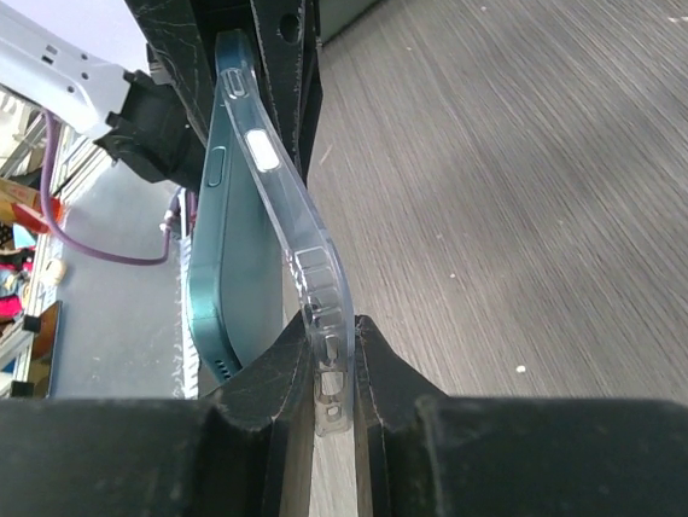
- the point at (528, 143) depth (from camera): 0.332m
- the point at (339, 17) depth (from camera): 0.502m
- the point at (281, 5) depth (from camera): 0.157m
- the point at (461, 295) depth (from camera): 0.323m
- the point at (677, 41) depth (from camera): 0.292m
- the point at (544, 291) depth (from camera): 0.289m
